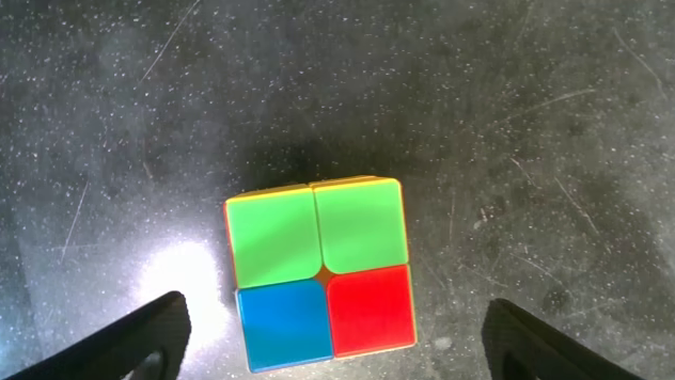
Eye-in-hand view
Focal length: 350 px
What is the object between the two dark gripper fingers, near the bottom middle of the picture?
A 2x2 puzzle cube

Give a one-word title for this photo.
Cube

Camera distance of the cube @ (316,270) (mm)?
about 99 mm

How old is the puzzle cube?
I can't tell its age from the photo.

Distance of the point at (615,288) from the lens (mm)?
about 157 mm

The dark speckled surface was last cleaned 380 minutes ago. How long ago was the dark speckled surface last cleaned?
380 minutes ago

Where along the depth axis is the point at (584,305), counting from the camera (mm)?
about 156 mm

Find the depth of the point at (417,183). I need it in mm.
about 146 mm

